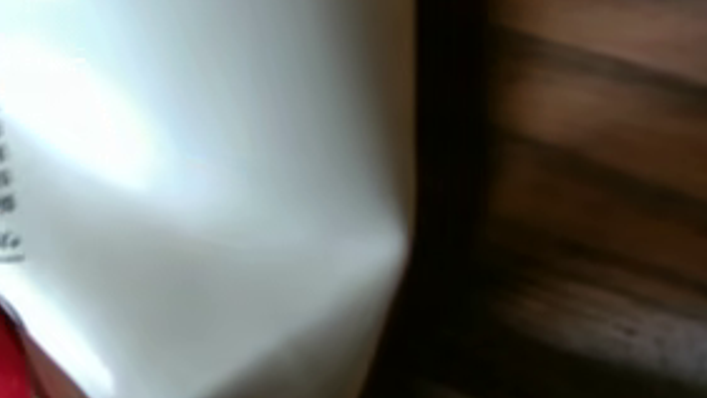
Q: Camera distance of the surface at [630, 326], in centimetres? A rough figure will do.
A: 8 cm.
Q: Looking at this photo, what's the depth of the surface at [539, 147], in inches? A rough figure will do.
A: 3 in.
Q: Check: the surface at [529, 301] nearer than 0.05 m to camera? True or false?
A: False.
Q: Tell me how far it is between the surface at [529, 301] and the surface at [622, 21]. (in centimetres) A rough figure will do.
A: 3 cm.
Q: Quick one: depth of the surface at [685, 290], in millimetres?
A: 73 mm.
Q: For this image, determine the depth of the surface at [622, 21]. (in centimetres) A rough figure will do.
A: 6 cm.
